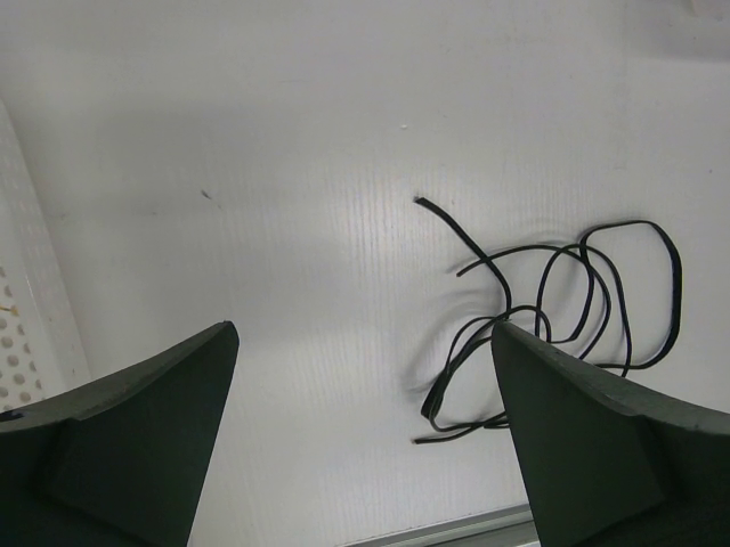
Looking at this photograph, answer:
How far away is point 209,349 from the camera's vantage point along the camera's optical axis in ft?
0.408

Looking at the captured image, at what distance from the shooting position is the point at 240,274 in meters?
0.288

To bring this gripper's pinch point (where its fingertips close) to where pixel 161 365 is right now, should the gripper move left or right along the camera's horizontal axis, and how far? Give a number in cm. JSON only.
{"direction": "left", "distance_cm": 4.6}

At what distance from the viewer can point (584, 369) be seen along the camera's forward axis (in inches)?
3.93

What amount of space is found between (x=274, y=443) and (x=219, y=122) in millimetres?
217

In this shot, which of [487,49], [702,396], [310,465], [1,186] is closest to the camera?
[1,186]

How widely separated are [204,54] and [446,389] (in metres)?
0.275

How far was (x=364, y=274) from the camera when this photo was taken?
0.306 meters

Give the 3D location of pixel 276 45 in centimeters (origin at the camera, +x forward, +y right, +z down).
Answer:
(26.9, -5.5, -14.3)

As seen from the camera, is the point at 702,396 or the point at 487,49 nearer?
the point at 487,49

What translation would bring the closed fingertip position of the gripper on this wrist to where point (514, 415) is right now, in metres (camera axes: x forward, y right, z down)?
(-0.022, 0.044, 0.022)

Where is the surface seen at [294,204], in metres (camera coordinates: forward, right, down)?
(0.288, -0.047, -0.049)

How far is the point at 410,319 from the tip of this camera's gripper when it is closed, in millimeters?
172

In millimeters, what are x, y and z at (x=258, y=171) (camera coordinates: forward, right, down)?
(280, -68, -68)

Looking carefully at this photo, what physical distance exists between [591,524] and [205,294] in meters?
0.252

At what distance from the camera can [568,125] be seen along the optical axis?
0.319 metres

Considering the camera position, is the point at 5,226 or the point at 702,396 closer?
the point at 5,226

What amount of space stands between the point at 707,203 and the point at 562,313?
0.152m

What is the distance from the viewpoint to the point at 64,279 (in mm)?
266

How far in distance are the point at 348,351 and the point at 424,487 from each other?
0.130m

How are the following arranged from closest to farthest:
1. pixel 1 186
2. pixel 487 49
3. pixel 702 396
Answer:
pixel 1 186
pixel 487 49
pixel 702 396

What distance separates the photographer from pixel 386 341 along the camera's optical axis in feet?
1.041

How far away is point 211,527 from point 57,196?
24.2cm

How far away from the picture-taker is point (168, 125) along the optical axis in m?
0.264

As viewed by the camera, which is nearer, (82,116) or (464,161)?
(82,116)

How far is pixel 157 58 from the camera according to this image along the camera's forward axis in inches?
10.13

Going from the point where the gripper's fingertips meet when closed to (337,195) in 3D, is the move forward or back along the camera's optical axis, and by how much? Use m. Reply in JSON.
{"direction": "forward", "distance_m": 0.143}
